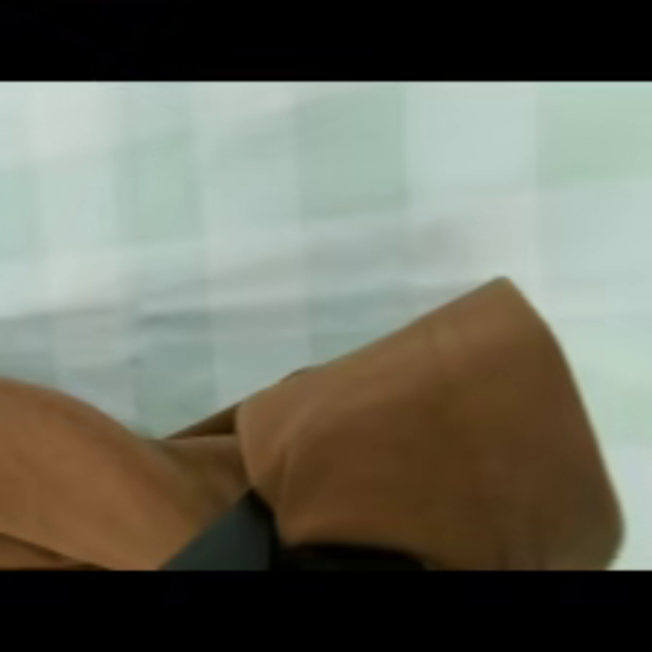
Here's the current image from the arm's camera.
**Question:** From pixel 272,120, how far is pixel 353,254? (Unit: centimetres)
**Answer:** It comes to 6 cm.

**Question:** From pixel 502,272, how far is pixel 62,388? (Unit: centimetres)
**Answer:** It comes to 19 cm.

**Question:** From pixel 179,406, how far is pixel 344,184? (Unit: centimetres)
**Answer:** It comes to 11 cm.

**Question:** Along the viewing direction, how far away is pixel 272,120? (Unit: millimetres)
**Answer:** Close to 242 mm.

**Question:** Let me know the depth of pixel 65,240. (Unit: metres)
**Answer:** I'd estimate 0.29 m.

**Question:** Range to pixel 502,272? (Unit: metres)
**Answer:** Around 0.22 m.

